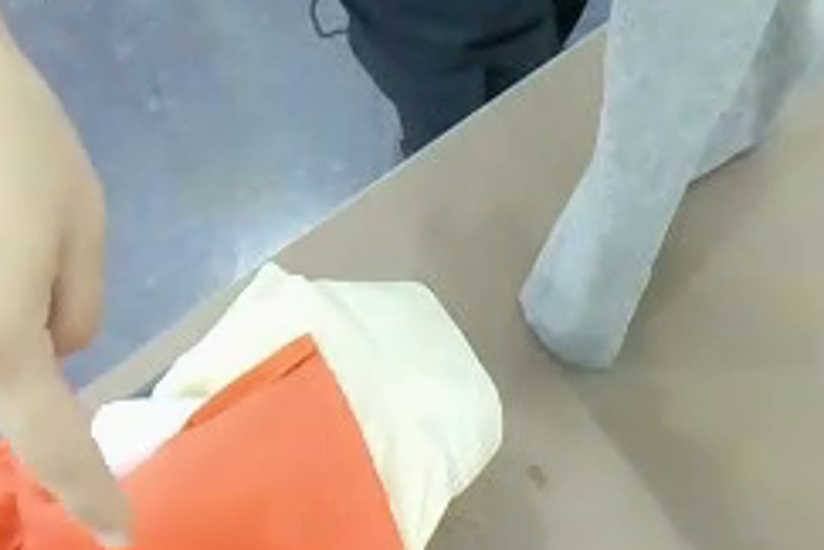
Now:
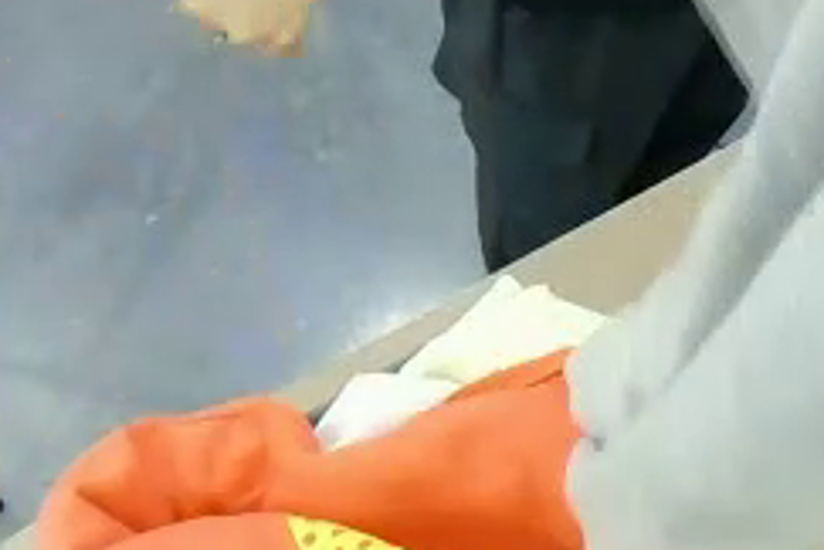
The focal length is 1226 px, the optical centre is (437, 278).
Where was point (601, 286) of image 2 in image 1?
[391, 251]
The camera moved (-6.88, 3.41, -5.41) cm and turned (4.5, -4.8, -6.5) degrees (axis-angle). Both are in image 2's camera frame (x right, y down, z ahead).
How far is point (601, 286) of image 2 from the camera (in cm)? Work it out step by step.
In image 1: (391, 251)
Lens distortion: small
With the camera's turn undone = (391, 251) rotated by (-4.5, 4.8, 6.5) degrees = (491, 348)
Disparity in x = 491 - 601 = -110 px
Pixels from centre = 491 - 437 = 54 px
Depth = (focal length * move right - pixels from centre * move ahead) / disparity = (1226 * (-6.88) - 54 * (-5.41)) / (-110) = (-8434.88 - (-292.14)) / (-110) = -8142.74 / (-110) = 74.0 cm
